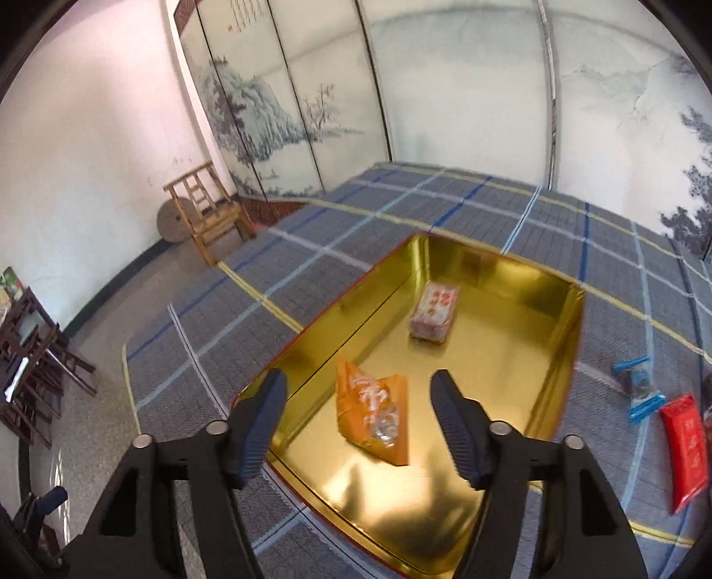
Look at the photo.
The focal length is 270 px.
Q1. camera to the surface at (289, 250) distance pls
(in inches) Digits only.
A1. 15.3

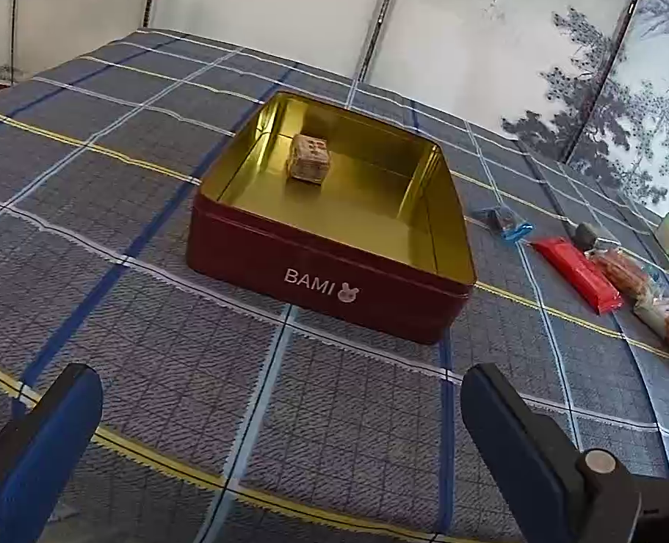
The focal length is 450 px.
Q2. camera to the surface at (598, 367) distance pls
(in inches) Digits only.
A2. 12.9

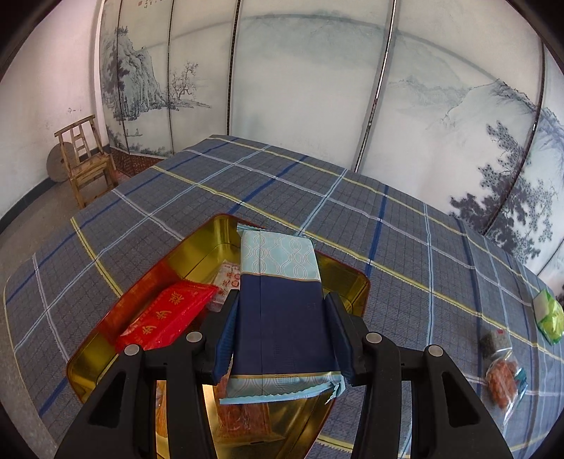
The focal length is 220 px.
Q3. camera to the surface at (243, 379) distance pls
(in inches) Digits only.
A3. 3.0

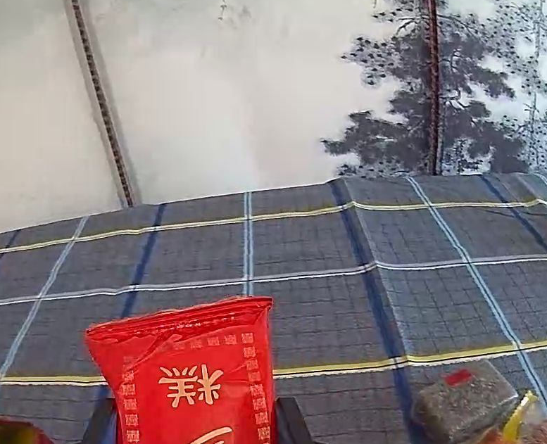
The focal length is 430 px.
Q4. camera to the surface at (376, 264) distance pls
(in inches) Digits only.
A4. 15.0

